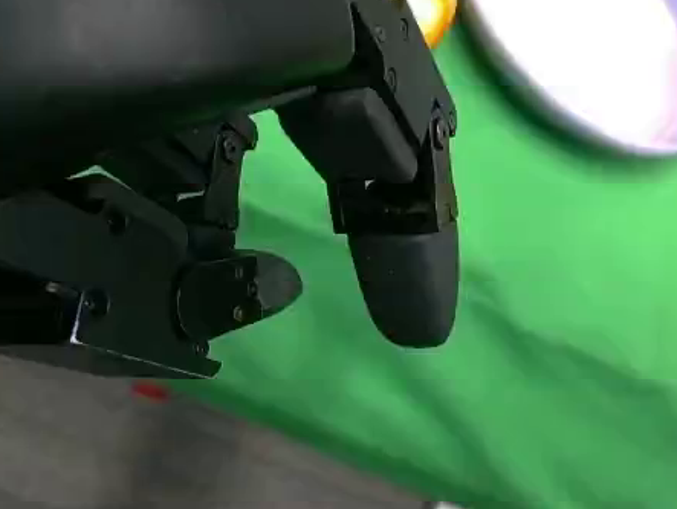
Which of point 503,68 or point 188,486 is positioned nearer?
point 503,68

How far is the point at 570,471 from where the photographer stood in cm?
27.1

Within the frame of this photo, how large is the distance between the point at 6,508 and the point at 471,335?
78.6 cm

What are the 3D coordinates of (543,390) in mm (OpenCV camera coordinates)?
(90, 60, 262)

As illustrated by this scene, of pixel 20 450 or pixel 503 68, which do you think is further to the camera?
pixel 20 450

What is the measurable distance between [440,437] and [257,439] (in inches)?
29.04

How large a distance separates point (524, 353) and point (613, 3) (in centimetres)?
25.5

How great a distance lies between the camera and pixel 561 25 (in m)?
0.346

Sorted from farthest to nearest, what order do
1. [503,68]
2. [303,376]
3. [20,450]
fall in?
[20,450] > [503,68] > [303,376]

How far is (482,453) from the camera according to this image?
10.31 inches

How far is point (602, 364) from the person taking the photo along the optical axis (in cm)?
27.2

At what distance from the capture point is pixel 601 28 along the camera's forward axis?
361 millimetres

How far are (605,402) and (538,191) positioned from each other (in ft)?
0.341

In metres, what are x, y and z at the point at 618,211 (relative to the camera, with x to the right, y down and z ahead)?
(0.147, -0.023, 0.310)

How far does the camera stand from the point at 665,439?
0.277 m

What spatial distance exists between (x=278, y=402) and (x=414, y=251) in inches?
4.77

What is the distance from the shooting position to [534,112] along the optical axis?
0.310 metres

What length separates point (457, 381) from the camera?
0.824 feet

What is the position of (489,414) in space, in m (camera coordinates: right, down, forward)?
(0.065, 0.069, 0.257)

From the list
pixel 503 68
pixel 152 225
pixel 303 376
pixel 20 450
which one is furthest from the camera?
pixel 20 450

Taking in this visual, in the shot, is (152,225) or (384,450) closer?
(152,225)

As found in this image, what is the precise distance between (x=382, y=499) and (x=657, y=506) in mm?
762

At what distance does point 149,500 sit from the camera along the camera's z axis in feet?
2.826
